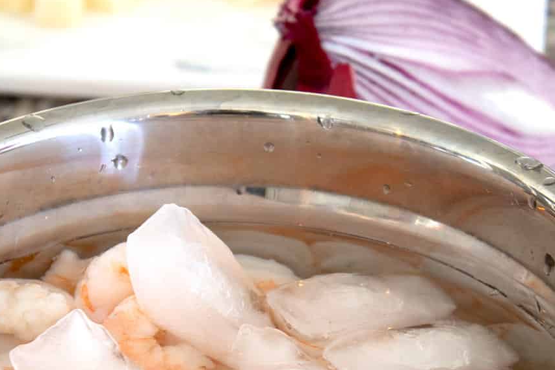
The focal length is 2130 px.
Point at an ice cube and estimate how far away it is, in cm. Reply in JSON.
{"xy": [421, 358], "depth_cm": 57.8}
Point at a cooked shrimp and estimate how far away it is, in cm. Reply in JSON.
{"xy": [15, 305], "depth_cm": 59.7}
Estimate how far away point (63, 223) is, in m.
0.623
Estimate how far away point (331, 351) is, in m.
0.584
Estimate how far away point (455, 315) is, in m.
0.609
